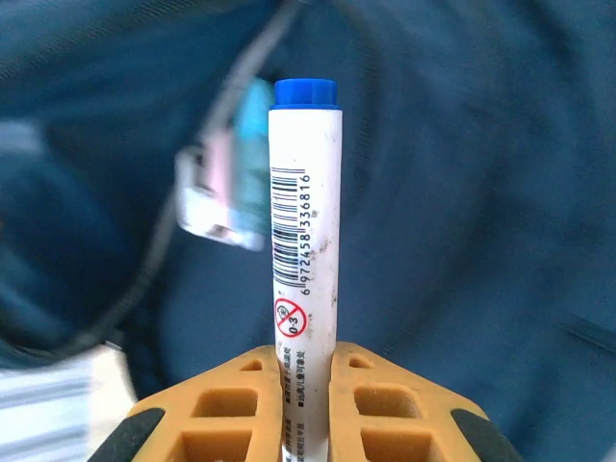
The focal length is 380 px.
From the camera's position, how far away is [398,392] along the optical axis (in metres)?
0.07

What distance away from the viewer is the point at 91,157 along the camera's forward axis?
0.569ft

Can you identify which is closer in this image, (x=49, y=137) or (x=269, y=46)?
(x=49, y=137)

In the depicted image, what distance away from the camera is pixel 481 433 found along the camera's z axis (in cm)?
5.7

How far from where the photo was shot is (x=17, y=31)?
127mm

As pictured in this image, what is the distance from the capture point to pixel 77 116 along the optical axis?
0.16 m

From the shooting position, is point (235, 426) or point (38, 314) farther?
point (38, 314)

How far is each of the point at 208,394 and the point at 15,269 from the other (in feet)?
0.46

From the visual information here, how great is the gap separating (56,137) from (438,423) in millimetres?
171

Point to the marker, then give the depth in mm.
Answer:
(304, 241), 72 mm

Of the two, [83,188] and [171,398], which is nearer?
[171,398]

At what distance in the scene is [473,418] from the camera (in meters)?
0.06

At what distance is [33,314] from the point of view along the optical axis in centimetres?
17.5

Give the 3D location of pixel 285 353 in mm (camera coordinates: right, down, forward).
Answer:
(-4, 26, 79)

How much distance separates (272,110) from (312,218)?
21 millimetres

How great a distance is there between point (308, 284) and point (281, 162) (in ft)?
0.08

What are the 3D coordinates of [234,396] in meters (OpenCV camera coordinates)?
(-0.014, 0.032, 0.072)

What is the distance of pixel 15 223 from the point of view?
0.517 feet
